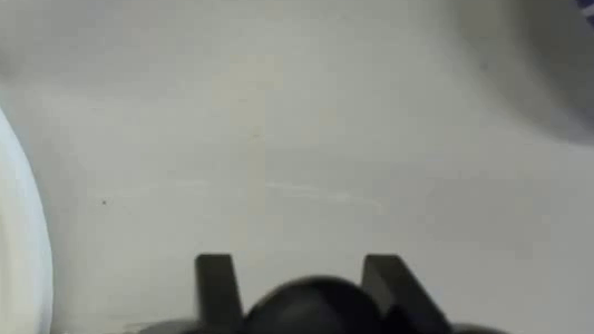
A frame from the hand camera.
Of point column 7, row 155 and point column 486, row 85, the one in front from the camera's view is point column 7, row 155.
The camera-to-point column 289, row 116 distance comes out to 27.0 cm.
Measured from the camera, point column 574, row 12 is 28.0 cm away.
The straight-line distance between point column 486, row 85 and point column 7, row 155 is 15.3 cm.
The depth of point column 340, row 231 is 28.4 cm.
